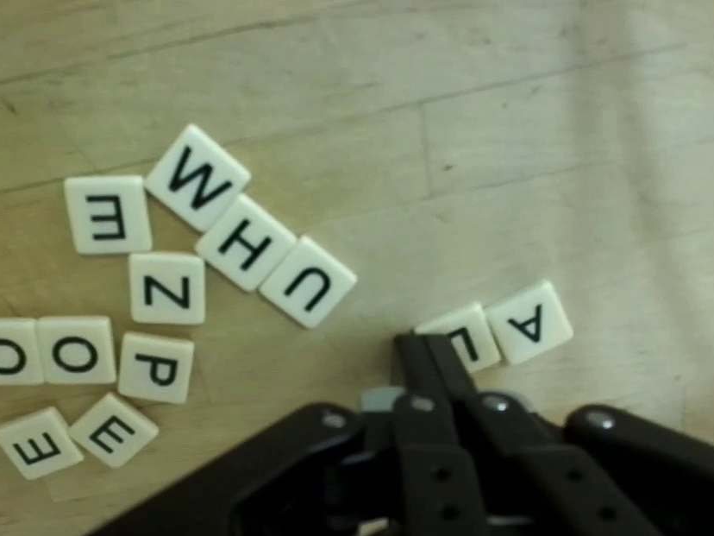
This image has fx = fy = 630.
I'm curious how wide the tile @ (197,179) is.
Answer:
around 19mm
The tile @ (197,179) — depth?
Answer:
around 149mm
